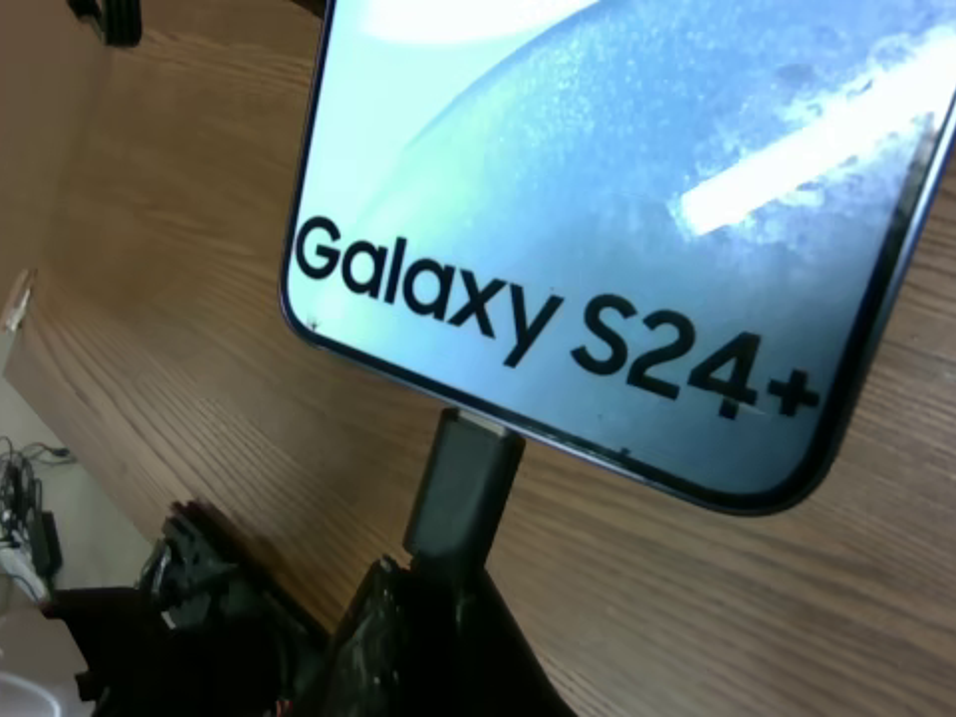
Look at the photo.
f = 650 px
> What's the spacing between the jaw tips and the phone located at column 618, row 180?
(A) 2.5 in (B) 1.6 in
A
